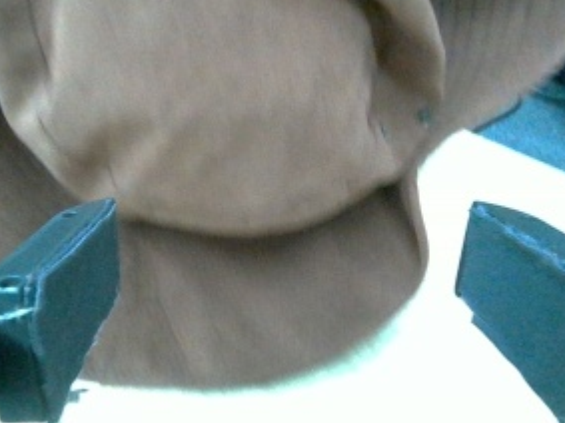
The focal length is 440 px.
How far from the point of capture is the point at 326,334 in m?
0.271

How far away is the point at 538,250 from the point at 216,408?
0.220 meters

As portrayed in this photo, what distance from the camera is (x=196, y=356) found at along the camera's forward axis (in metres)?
0.256

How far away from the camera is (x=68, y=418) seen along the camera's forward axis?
24.3cm

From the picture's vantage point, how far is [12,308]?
0.060 metres

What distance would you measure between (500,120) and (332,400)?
1603mm

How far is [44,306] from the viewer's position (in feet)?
0.205

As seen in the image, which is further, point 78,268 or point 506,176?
point 506,176

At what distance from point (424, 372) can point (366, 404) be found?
42 millimetres

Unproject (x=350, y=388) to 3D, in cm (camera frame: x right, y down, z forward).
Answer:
(3.9, 10.4, 26.1)

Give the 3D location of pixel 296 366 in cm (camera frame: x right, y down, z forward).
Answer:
(0.8, 9.3, 26.4)

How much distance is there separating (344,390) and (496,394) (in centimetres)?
8.6

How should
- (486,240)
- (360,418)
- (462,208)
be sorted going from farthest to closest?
1. (462,208)
2. (360,418)
3. (486,240)

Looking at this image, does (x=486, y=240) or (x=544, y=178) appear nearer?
(x=486, y=240)

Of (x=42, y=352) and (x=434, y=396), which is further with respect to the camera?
(x=434, y=396)

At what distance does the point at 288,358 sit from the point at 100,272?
0.199m

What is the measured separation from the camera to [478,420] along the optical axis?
250mm

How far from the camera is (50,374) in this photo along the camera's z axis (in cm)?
6.6

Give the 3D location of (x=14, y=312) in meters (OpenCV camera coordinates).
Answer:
(-0.039, 0.015, 0.060)

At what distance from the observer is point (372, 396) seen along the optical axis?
0.846ft

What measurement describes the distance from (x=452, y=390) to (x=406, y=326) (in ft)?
0.149

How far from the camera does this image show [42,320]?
0.204 ft

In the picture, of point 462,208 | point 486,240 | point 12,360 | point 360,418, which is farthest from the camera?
point 462,208
